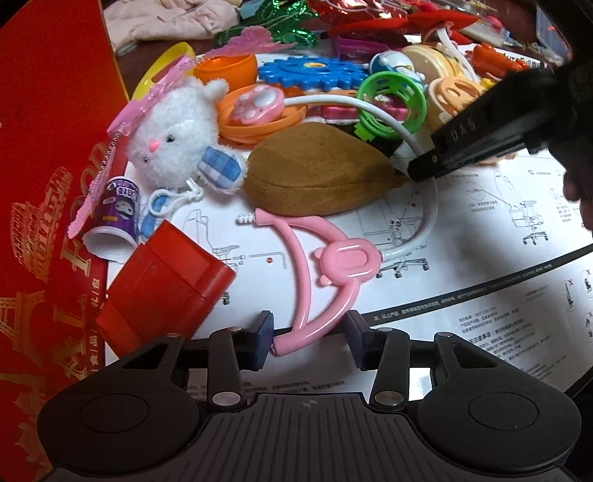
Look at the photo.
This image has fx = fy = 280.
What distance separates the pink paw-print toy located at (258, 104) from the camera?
Approximately 21.0 cm.
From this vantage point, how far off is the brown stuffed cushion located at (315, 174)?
Approximately 18.6 cm.
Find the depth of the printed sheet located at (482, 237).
Approximately 19.5 cm.
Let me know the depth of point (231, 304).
Approximately 17.5 cm.
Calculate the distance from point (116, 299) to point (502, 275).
Approximately 29.5 cm.
